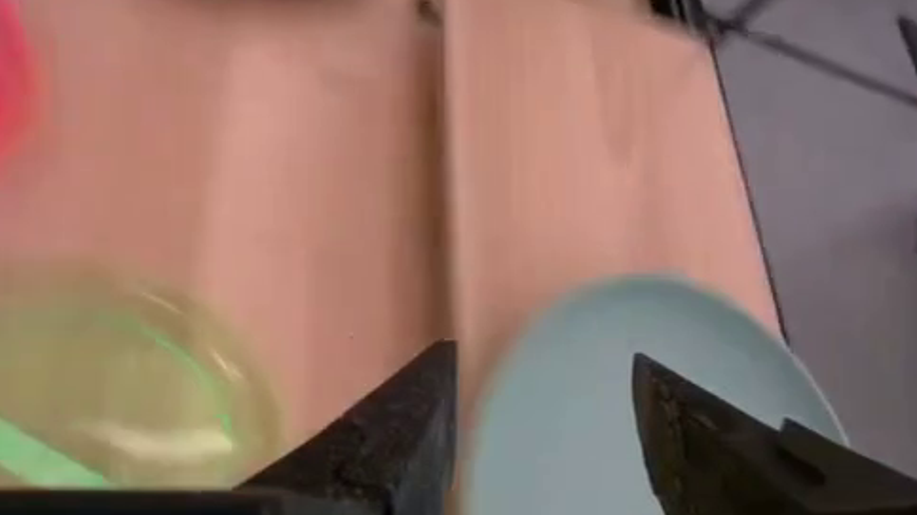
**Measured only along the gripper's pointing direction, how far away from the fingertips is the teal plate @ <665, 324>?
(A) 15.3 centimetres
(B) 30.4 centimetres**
(A)

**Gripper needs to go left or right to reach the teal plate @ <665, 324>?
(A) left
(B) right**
(B)

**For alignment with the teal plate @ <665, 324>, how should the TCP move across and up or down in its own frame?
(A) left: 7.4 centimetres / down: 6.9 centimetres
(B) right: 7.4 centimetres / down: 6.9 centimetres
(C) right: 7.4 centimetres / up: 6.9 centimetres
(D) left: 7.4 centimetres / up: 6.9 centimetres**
(B)

